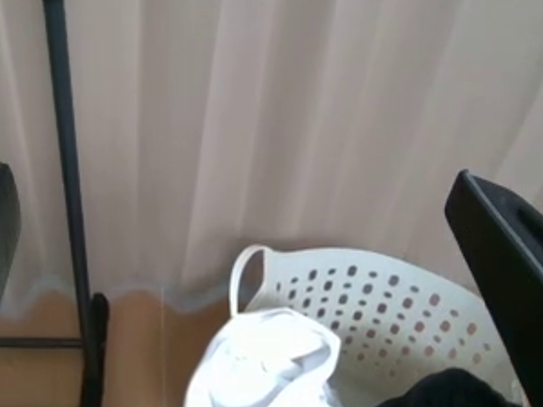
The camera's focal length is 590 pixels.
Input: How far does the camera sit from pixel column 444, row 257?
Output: about 131.1 cm
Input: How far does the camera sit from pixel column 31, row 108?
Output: about 93.7 cm
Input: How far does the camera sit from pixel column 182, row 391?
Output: about 110.1 cm
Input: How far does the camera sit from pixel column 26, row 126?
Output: about 96.4 cm
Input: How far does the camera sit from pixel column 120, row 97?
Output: about 94.7 cm
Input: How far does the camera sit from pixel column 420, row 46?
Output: about 94.5 cm
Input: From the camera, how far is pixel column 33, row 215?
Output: about 108.7 cm
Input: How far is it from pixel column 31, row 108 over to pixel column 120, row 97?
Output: about 15.0 cm
